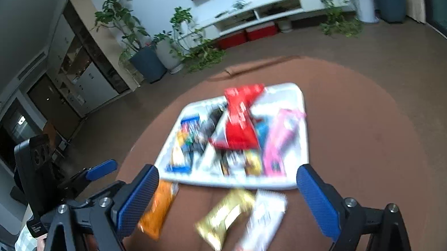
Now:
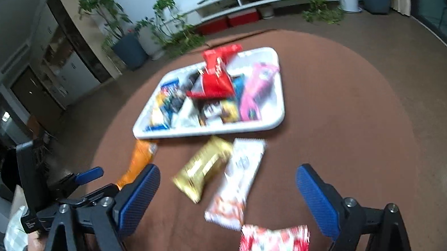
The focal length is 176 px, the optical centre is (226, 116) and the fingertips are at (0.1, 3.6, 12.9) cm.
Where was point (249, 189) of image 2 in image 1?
[269, 243]
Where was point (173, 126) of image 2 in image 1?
[195, 170]
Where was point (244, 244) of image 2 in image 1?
out of view
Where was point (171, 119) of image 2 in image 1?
[192, 159]
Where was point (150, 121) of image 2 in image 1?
[171, 160]
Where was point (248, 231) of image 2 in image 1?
out of view
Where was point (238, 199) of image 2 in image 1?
out of view
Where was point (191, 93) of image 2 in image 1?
[213, 141]
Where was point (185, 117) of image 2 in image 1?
[208, 165]
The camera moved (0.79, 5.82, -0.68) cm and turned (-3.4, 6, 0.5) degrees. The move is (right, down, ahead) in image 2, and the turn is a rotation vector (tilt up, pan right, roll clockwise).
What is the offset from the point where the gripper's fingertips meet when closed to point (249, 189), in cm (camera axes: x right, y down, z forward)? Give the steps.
Match in image 1: (269, 243)
Lens distortion: too large to triangulate
Depth ≈ 19.0 cm
Right of the camera ≈ 2.7 cm
Down from the camera ≈ 8.4 cm
Offset = (right, down, depth) − fingertips = (2.7, 8.4, 19.0) − (0.1, 3.6, 12.9) = (2.6, 4.8, 6.1) cm
Is that point where the fingertips would close? no
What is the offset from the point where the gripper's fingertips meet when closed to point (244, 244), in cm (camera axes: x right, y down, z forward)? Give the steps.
Match in image 1: out of view, so can't triangulate
Depth ≈ 13.8 cm
Right of the camera ≈ 1.8 cm
Down from the camera ≈ 12.6 cm
Offset = (right, down, depth) − fingertips = (1.8, 12.6, 13.8) − (0.1, 3.6, 12.9) = (1.7, 9.0, 0.9) cm
Is that point where the fingertips would close? no
